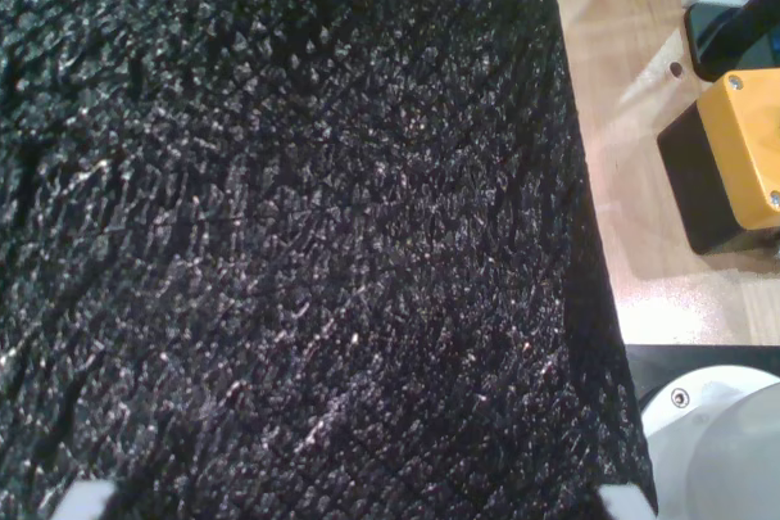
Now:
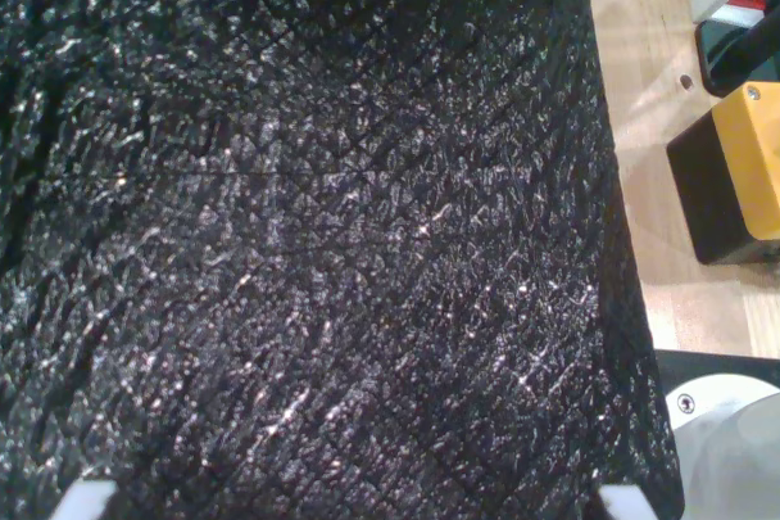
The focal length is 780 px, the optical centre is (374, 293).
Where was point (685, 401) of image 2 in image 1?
[679, 395]
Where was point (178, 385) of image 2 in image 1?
[154, 431]
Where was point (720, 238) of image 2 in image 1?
[713, 227]
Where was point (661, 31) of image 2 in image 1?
[648, 19]
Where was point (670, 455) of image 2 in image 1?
[641, 461]
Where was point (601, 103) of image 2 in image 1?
[570, 113]
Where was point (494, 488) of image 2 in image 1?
[463, 507]
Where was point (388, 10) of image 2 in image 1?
[350, 44]
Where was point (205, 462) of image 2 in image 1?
[182, 502]
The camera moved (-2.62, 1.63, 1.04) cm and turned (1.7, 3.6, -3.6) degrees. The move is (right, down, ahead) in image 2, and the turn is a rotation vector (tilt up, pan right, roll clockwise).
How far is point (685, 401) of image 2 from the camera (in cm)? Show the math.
Match in image 1: (679, 395)
Lens distortion: small
Without the rotation = (679, 395) rotated by (-1.7, -3.6, 3.6) degrees = (618, 433)
Disparity in x = 618 − 685 = -67 px
Pixels from centre = 618 − 374 = 244 px
Depth = (focal length × move right − pixels from centre × move ahead) ÷ disparity = (780 × (-2.62) − 244 × 1.04) ÷ (-67) = (-2043.6 − 253.76) ÷ (-67) = -2297.36 ÷ (-67) = 34.3 cm
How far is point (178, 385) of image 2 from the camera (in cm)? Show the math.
Match in image 1: (154, 431)
Lens distortion: small
Without the rotation = (154, 431) rotated by (-1.7, -3.6, 3.6) degrees = (89, 442)
Disparity in x = 89 − 178 = -89 px
Pixels from centre = 89 − 374 = -285 px
Depth = (focal length × move right − pixels from centre × move ahead) ÷ disparity = (780 × (-2.62) − (-285) × 1.04) ÷ (-89) = (-2043.6 − (-296.4)) ÷ (-89) = -1747.2 ÷ (-89) = 19.6 cm
